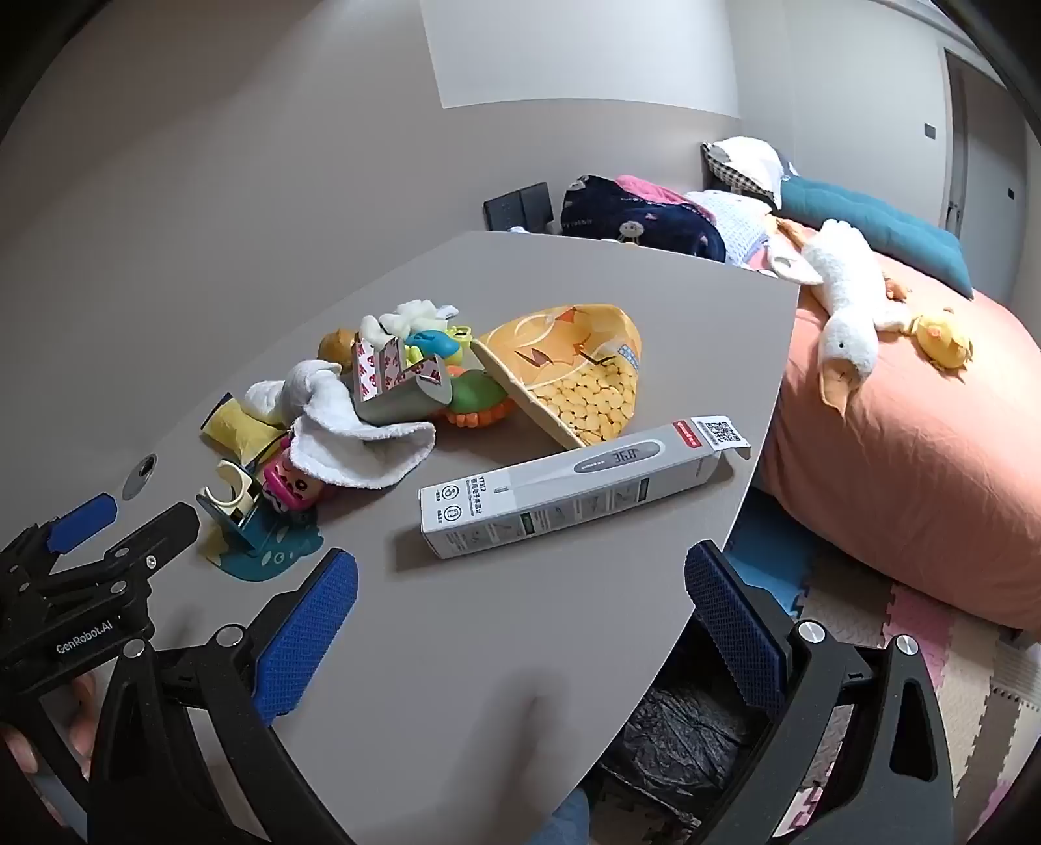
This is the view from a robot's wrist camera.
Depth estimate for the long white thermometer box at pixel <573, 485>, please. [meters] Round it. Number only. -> 0.17
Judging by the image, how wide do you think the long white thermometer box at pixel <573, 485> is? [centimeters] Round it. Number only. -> 3
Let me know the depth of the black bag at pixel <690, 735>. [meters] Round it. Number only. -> 0.58
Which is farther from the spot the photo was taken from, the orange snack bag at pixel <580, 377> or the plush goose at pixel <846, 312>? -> plush goose
